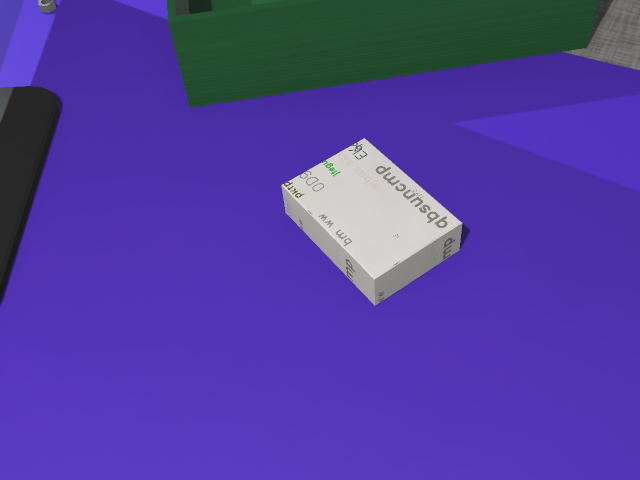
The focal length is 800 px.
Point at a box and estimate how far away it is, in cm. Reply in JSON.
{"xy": [371, 220], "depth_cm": 47.0}
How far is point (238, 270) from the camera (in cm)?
48.9
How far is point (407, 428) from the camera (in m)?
0.416
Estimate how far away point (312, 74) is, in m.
0.579
